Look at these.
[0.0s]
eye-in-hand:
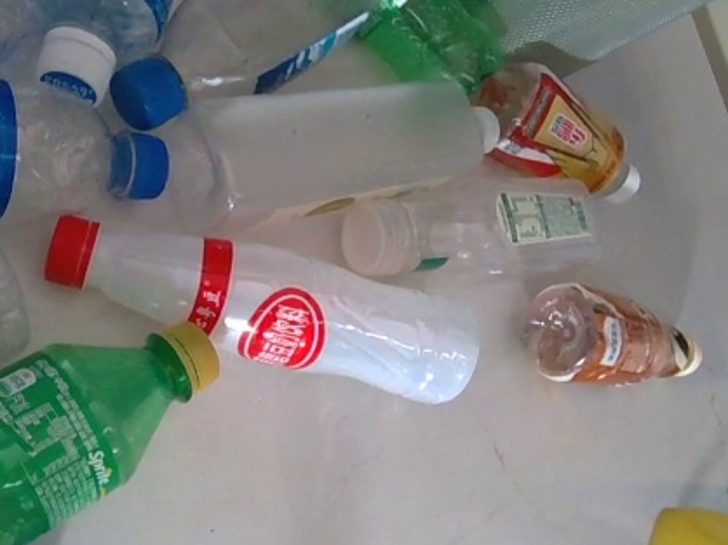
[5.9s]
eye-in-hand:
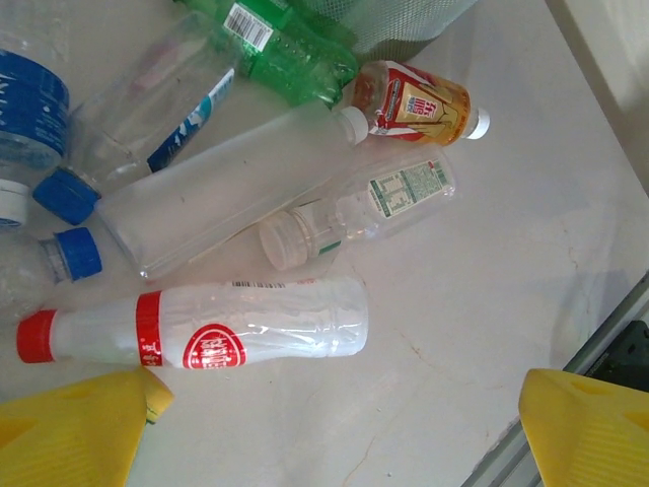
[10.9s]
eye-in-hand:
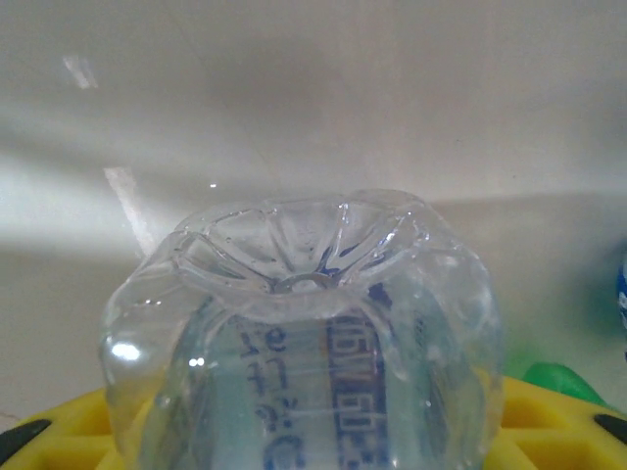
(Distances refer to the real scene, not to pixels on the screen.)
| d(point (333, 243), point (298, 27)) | 5.4 cm |
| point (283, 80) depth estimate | 9.3 cm |
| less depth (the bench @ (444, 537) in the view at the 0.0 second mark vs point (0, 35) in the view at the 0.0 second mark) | Point (0, 35) in the view at the 0.0 second mark |
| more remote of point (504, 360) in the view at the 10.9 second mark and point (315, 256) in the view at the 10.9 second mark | Point (504, 360) in the view at the 10.9 second mark |
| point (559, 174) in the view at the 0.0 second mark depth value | 46.2 cm |
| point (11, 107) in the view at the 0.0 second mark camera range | 24.9 cm |
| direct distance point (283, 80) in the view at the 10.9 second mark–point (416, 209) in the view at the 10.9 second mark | 5.0 cm |
